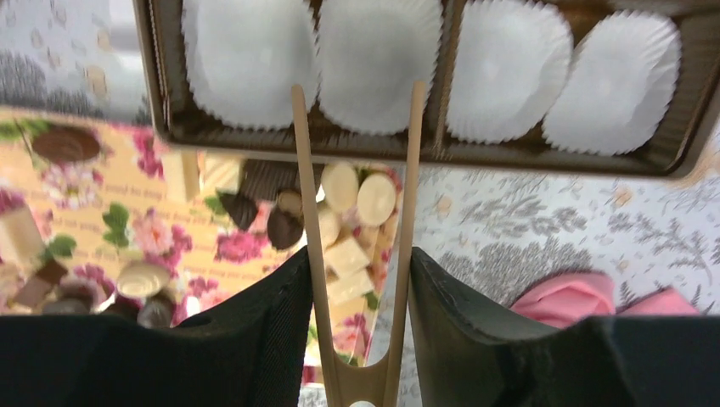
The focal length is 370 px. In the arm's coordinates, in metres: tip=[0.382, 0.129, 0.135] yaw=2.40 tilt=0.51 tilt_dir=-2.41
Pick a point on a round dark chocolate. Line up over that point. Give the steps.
Round dark chocolate: at (284, 224)
Where the gripper would land: (354, 175)
Gap right in the picture ≈ -0.050 m
Gap up in the picture ≈ -0.034 m
Picture right, in the arm's axes = (cos(yaw), sin(yaw)) = (cos(2.40), sin(2.40)) = (-0.737, 0.675)
Picture up, in the arm's axes = (-sin(yaw), cos(yaw)) = (-0.675, -0.737)
Move = gap right · picture right + gap up · picture up = -0.050 · (-0.737, 0.675) + (-0.034) · (-0.675, -0.737) = (0.060, -0.009) m
New position = tip + move = (0.382, 0.129) + (0.060, -0.009) = (0.442, 0.120) m
Distance to move = √(0.060² + (-0.009)²) = 0.061 m
Lined up already (within 0.02 m)? 0.061 ≥ 0.02, so no
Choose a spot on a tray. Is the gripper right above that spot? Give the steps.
Tray: at (666, 158)
Where the gripper would land: (354, 175)
Gap right in the picture ≈ 0.199 m
Gap up in the picture ≈ 0.015 m
Picture right, in the arm's axes = (cos(yaw), sin(yaw)) = (cos(2.40), sin(2.40)) = (-0.737, 0.675)
Picture up, in the arm's axes = (-sin(yaw), cos(yaw)) = (-0.675, -0.737)
Move = gap right · picture right + gap up · picture up = 0.199 · (-0.737, 0.675) + 0.015 · (-0.675, -0.737) = (-0.157, 0.123) m
New position = tip + move = (0.382, 0.129) + (-0.157, 0.123) = (0.225, 0.252) m
Distance to move = √((-0.157)² + 0.123²) = 0.199 m
Lined up (within 0.02 m)? 0.199 ≥ 0.02, so no
